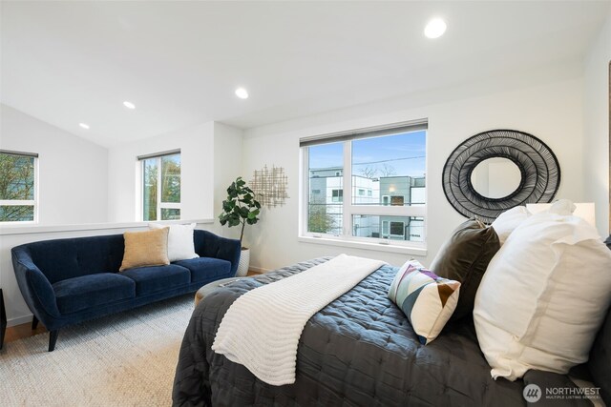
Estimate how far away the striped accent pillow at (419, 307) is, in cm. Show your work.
Edge pixels: (455, 280), (422, 344)
True span ≈ 27.0 cm
Span in the image = √((455 - 422)² + (344 - 280)²) = 72 px
Focal length ≈ 270 px
Distance = focal length × true span / span in the image = 270 × 27.0 / 72 = 101.2 cm
